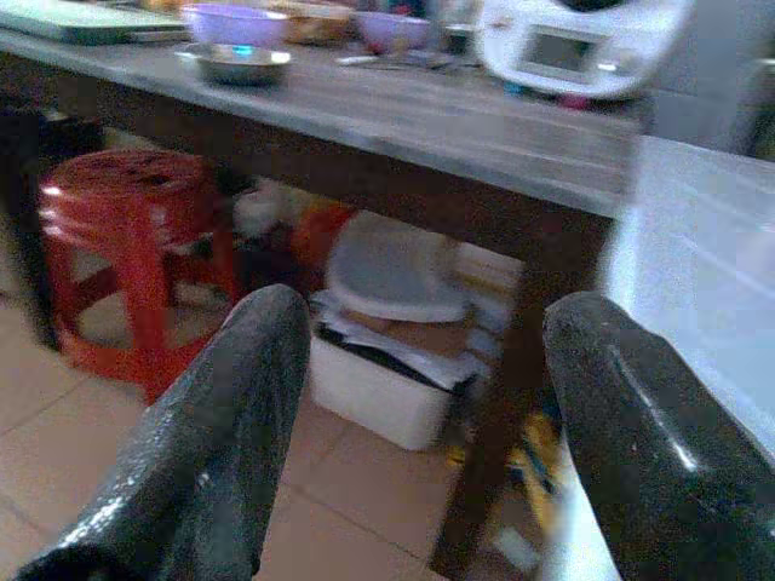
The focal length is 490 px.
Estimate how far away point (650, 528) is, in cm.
6.3
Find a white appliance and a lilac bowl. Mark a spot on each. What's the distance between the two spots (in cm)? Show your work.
White appliance: pixel (541, 45), depth ≈ 76.2 cm
Lilac bowl: pixel (380, 29), depth ≈ 94.2 cm
Offset in the image plane ≈ 27.8 cm
Depth offset = 94.2 - 76.2 = 18.0 cm
Straight-line distance = √(offset in the image plane² + depth offset²) = √(27.8² + 18.0²) = 33.1 cm
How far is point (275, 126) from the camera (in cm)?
54.6
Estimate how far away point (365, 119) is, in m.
0.518
